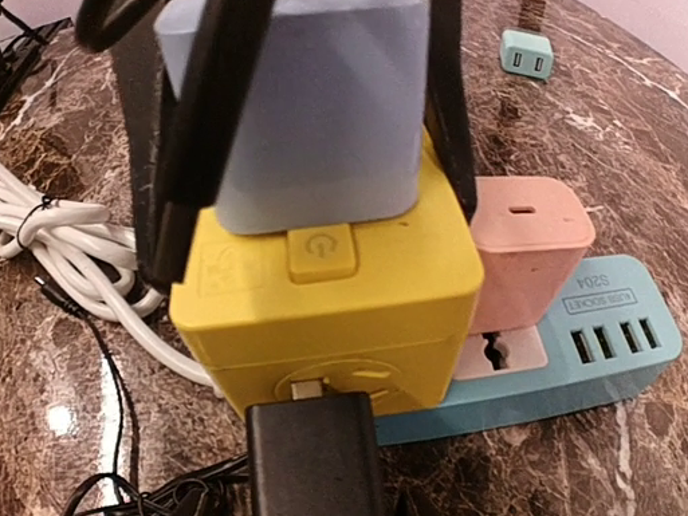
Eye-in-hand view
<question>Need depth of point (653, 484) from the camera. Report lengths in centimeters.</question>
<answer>Close to 13.4cm.</answer>
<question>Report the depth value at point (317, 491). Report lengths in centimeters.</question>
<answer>Close to 7.7cm.</answer>
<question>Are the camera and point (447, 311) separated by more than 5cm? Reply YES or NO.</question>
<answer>YES.</answer>
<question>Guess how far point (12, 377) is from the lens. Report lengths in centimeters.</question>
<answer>It's about 16.0cm away.</answer>
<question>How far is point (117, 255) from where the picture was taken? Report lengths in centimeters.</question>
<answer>About 17.7cm.</answer>
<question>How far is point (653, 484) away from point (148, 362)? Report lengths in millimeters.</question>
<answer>Estimated: 207mm.</answer>
